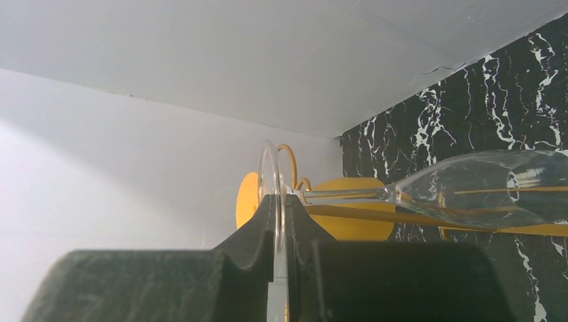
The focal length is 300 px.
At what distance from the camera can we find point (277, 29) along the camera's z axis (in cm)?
43.6

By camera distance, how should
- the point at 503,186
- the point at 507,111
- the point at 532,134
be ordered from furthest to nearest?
the point at 507,111 → the point at 532,134 → the point at 503,186

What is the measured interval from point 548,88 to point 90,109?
762 millimetres

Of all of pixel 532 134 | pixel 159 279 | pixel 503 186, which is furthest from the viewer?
pixel 532 134

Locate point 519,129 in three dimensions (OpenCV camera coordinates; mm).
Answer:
(316, -42, 389)

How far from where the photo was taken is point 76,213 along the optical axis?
547 millimetres

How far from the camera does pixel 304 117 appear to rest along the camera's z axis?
70.8cm

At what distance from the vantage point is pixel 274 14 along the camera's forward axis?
0.41 metres

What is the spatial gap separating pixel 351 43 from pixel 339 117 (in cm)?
25.2

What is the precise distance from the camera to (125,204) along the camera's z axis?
58.4 centimetres

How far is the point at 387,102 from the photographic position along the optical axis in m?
0.61

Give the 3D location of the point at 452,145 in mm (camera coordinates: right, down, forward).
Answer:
(275, -25, 476)

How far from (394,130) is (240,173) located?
13.95 inches

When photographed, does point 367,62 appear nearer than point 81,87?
Yes

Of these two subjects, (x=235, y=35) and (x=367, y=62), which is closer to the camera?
(x=235, y=35)

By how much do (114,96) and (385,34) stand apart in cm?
54.4

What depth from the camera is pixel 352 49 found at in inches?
18.38

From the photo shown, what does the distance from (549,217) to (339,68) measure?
40.1cm

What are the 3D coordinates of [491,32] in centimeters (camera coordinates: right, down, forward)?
(29.0, -18.0, 40.7)

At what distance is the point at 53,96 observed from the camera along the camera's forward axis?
0.57m

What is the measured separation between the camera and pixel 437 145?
1.649 ft

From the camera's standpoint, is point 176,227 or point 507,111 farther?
point 176,227

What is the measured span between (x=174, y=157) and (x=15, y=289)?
34.3 cm
